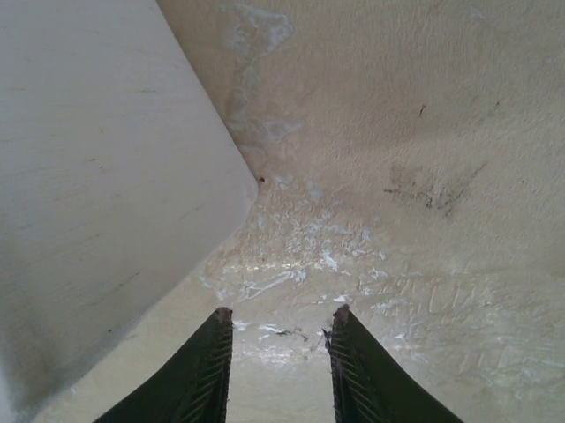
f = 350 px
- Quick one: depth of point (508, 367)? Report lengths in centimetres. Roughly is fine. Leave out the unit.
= 14
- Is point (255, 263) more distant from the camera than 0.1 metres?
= Yes
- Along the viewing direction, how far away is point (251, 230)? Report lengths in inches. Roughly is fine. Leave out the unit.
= 6
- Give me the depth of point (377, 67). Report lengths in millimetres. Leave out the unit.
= 128
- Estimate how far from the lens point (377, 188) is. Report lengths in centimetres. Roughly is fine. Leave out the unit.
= 14
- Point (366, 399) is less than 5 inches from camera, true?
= Yes
